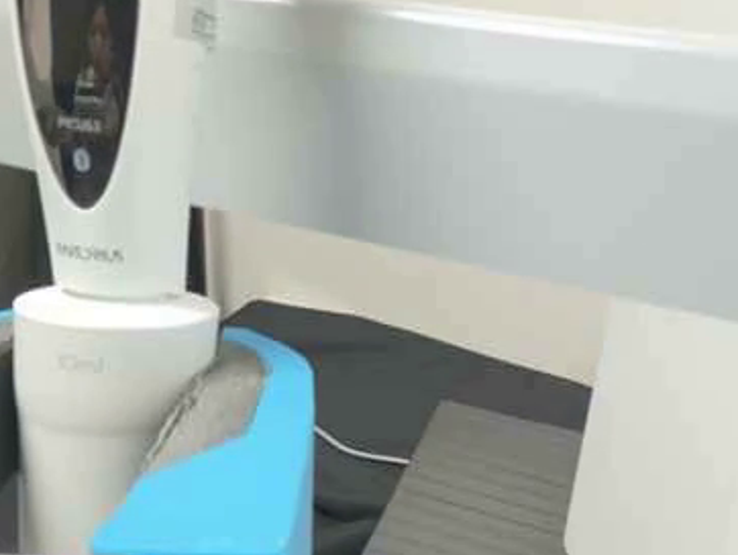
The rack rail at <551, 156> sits 179 mm from the camera.
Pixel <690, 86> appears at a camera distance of 167 mm.
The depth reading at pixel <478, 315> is 1129 mm.
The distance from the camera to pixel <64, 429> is 114 mm.
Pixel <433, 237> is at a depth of 195 mm.
